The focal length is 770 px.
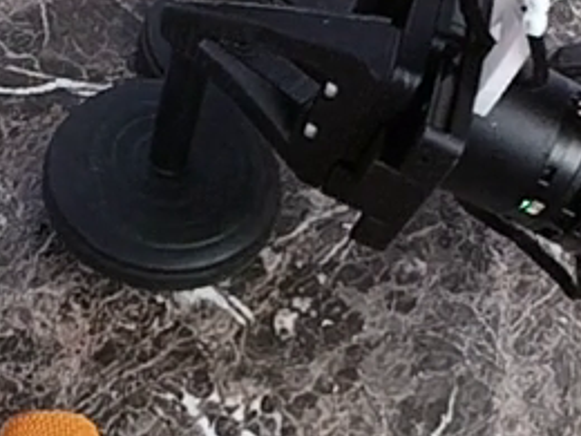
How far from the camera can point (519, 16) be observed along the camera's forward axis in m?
0.212

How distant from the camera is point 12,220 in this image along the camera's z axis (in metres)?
0.354

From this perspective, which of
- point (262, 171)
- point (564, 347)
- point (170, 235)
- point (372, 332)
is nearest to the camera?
point (170, 235)

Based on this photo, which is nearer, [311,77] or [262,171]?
[311,77]

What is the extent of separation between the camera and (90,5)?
0.446m

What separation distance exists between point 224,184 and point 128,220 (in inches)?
1.93

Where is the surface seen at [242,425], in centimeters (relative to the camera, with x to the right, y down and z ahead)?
(-2.2, 9.4, 34.0)

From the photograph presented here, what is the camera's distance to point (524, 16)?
0.693 feet

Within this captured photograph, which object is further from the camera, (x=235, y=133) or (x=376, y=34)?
(x=235, y=133)

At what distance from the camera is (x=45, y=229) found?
358 millimetres

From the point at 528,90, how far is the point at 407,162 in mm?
53

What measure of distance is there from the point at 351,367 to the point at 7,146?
20.8 cm

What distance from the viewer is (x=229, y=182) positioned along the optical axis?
1.172 feet

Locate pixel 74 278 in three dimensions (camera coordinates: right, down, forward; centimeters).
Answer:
(-10.1, 2.7, 35.0)

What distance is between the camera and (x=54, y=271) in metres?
0.348

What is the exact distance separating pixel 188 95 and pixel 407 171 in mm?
102

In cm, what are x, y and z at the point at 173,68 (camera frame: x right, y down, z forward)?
(-4.4, -5.7, 28.4)

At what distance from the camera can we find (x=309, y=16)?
0.779 feet

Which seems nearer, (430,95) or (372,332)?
(430,95)

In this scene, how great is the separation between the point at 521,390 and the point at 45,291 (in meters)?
0.258

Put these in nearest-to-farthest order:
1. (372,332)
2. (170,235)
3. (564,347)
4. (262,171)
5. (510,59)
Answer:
(510,59), (170,235), (262,171), (372,332), (564,347)

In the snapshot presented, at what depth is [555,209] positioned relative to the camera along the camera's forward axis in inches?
10.04

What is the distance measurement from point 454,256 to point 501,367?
0.071 m
